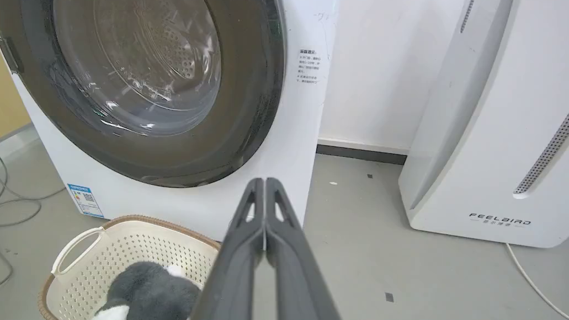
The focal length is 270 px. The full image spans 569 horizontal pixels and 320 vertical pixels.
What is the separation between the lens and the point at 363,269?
2.203 feet

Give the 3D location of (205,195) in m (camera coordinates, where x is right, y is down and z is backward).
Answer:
(-0.171, 0.075, -0.572)

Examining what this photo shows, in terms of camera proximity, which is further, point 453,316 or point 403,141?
point 403,141

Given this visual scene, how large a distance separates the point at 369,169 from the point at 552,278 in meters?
0.552

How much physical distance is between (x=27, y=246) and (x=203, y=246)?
0.528 metres

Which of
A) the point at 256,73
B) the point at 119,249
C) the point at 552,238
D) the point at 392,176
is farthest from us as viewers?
the point at 392,176

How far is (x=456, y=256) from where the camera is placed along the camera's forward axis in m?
0.722

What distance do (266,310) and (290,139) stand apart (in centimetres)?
37.2

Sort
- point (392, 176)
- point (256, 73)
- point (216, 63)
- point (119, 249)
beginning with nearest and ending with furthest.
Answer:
point (256, 73) → point (216, 63) → point (119, 249) → point (392, 176)

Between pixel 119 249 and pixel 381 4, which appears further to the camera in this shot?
pixel 381 4

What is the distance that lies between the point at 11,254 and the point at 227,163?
668 mm

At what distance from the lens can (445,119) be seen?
0.648 meters

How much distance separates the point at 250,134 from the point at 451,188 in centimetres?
51.9

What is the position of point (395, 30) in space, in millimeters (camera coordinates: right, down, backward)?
(309, -362, -794)

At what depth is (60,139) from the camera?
54.8 cm

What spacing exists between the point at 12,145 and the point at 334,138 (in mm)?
1270

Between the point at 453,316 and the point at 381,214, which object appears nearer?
the point at 453,316

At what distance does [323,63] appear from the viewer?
388mm

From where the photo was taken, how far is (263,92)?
0.374 m

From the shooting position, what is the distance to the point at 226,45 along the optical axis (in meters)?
0.365

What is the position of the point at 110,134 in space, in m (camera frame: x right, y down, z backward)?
(-0.330, -0.049, -0.487)

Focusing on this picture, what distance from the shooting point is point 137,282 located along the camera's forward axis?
0.470 meters

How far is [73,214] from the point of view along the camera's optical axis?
0.734 m
